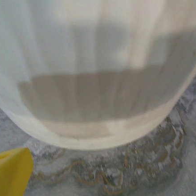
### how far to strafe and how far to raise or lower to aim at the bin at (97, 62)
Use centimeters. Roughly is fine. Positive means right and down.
(-1, -5)

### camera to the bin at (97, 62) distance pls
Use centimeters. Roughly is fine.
7

